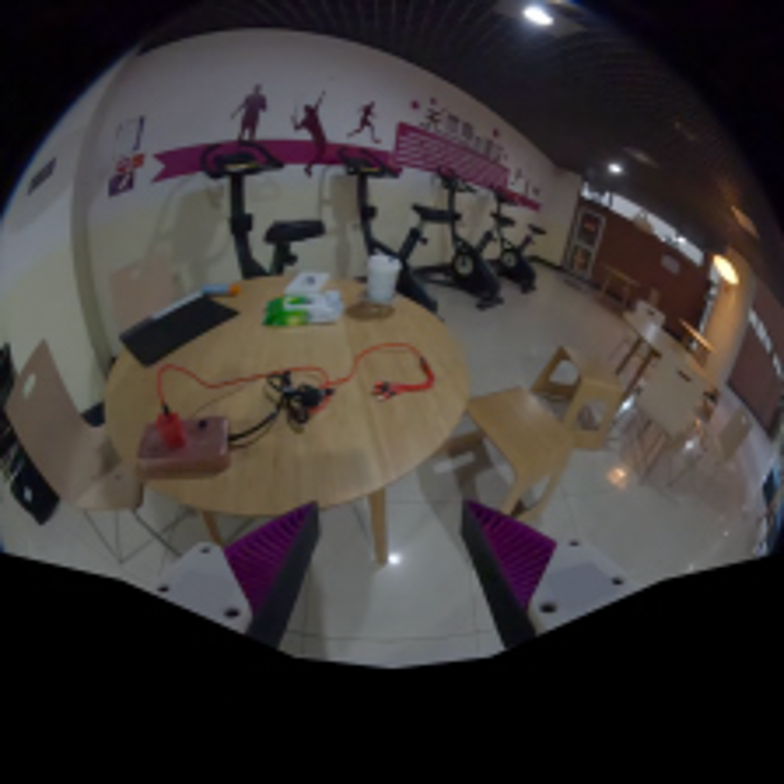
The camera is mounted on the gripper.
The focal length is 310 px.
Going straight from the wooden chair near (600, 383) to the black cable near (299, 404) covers 159cm.
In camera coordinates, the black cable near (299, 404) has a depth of 51cm.
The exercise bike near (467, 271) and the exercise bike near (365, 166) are 174cm apart.
